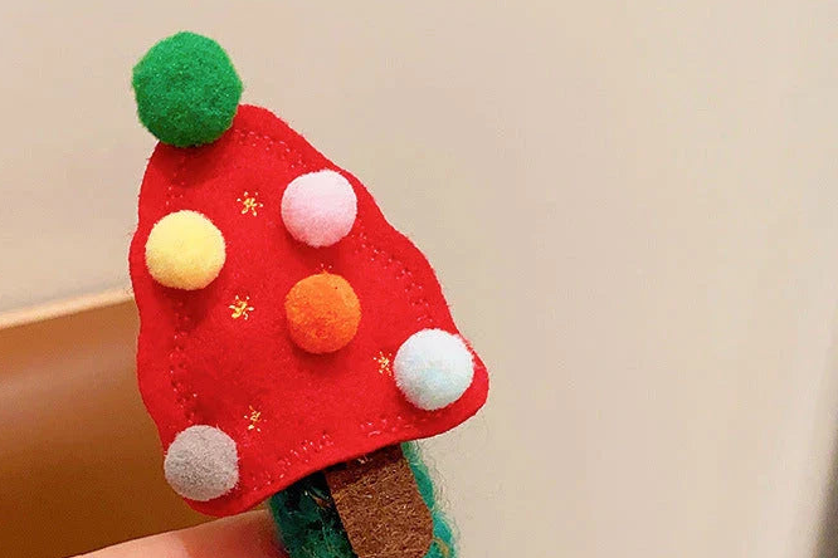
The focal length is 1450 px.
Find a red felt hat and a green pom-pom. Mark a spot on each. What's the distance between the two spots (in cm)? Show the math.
Red felt hat: at (273, 297), depth: about 16.2 cm
Green pom-pom: at (186, 89), depth: about 15.5 cm
Offset across the image: about 2.3 cm
Depth offset = 16.2 - 15.5 = 0.7 cm
Distance = sqrt(offset across the image^2 + depth offset^2) = sqrt(2.3^2 + 0.7^2) = 2.4 cm
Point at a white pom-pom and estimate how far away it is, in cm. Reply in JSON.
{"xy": [433, 368], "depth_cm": 16.3}
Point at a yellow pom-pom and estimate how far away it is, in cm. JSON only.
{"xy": [185, 250], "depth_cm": 15.7}
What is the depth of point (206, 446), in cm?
16.2
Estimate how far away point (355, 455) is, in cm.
16.4
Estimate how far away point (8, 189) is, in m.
0.194
